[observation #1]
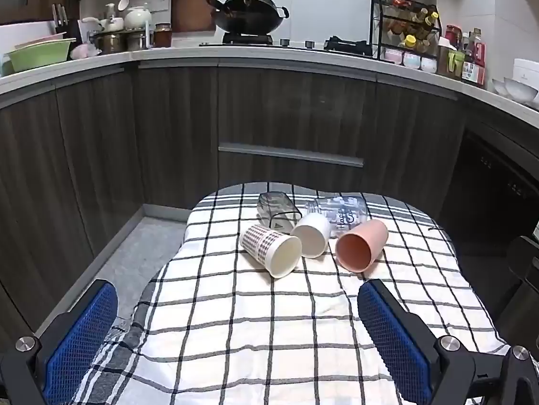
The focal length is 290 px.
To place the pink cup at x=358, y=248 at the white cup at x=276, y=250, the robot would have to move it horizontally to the left in the image.
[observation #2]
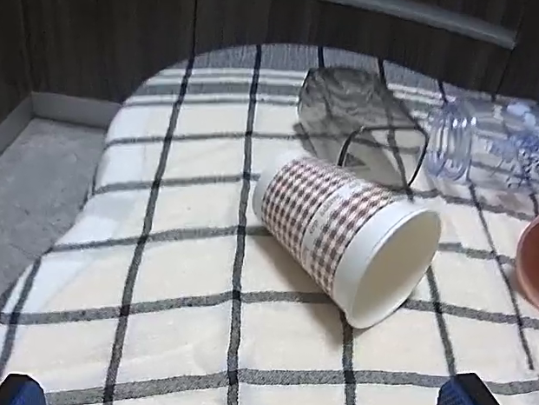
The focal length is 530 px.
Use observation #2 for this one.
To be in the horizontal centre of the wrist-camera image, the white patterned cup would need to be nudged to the left.
